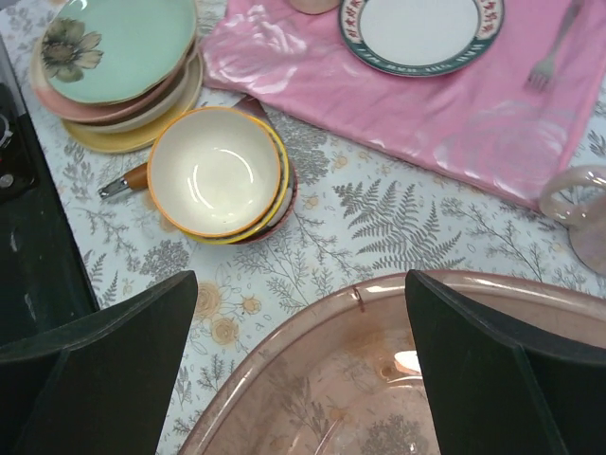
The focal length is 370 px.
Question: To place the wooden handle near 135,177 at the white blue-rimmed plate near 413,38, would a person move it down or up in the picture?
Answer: Up

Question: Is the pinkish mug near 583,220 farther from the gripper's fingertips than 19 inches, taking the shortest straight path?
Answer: No

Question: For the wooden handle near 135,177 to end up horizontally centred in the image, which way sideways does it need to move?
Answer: Right

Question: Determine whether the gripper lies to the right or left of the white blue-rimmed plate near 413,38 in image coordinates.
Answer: Left

